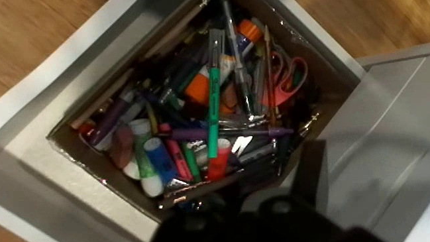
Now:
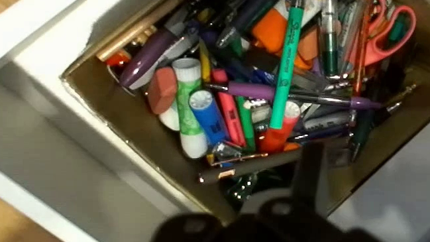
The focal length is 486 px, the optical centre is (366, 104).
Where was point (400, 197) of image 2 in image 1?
hidden
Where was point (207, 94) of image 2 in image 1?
[157, 139]
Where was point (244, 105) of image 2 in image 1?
[186, 146]
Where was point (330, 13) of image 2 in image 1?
[240, 68]
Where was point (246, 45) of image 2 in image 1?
[182, 103]
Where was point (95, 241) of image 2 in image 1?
out of view
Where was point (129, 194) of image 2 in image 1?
out of view
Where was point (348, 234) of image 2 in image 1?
on the gripper
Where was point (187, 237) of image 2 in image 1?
on the gripper
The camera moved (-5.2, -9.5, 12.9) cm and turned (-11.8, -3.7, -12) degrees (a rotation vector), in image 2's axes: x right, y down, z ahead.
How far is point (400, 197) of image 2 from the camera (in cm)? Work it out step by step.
Match in image 1: hidden, so can't triangulate
Depth ≈ 31.8 cm
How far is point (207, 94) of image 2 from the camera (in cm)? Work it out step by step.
Match in image 1: (157, 139)
Lens distortion: small
Corrected for the turn = (157, 139) rotated by (11.8, 3.7, 12) degrees = (198, -1)
Disparity in y = -1 − 94 = -95 px
Pixels from centre = -1 − 104 = -105 px
Depth = (focal length × move down − pixels from centre × move ahead) / disparity = (486 × (-9.5) − (-105) × 12.9) / (-95) = (-4617 − (-1354.5)) / (-95) = -3262.5 / (-95) = 34.3 cm
